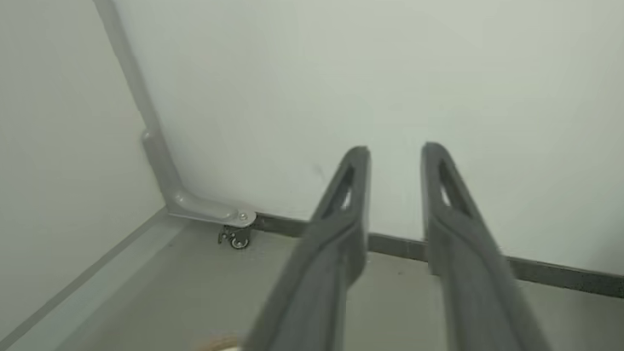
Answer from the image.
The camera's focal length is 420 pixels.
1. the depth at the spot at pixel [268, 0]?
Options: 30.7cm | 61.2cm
61.2cm
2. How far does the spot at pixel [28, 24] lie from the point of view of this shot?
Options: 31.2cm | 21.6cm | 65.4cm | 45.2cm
65.4cm
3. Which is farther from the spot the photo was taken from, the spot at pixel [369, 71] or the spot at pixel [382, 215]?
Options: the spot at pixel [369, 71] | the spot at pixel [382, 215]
the spot at pixel [382, 215]
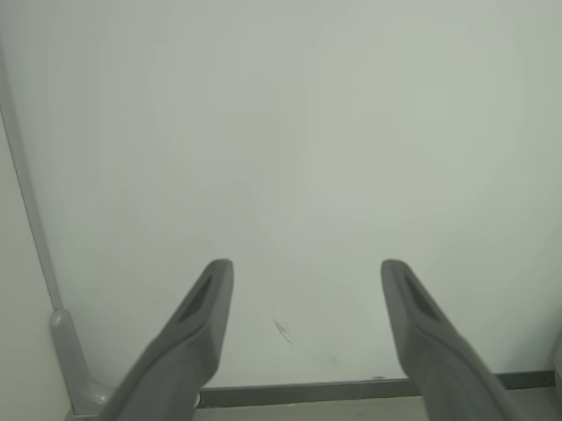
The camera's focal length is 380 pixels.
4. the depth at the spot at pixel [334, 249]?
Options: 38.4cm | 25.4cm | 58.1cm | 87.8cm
58.1cm
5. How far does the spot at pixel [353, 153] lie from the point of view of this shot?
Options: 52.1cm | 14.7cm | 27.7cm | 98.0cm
52.1cm
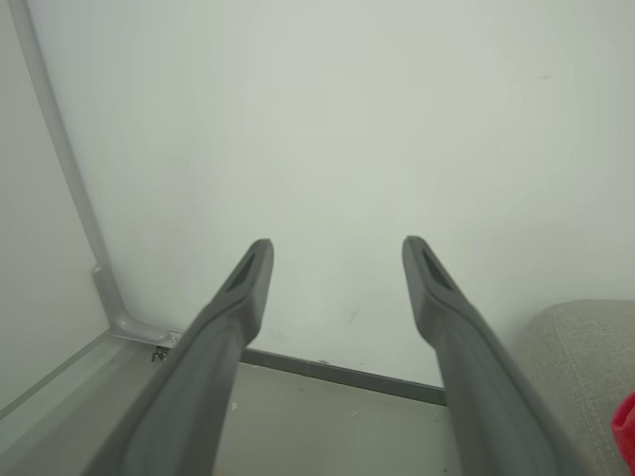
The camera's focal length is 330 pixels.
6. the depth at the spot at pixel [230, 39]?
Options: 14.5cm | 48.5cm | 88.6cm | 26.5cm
48.5cm
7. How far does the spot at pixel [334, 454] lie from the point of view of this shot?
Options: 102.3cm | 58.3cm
58.3cm
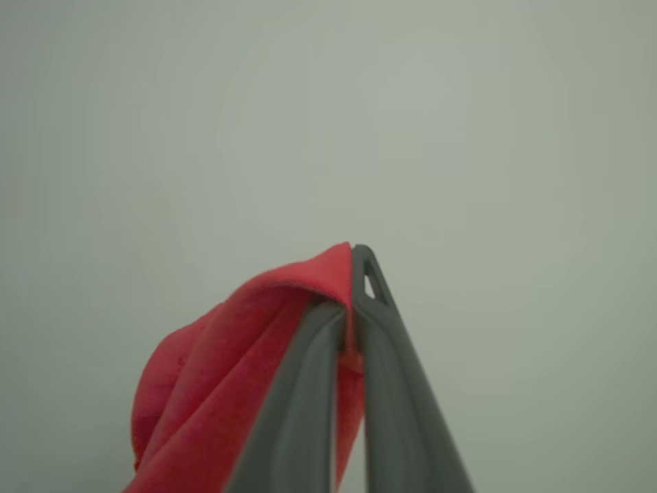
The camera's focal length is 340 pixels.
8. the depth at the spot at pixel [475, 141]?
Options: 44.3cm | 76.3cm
44.3cm
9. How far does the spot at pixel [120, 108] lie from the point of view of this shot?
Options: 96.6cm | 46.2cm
46.2cm
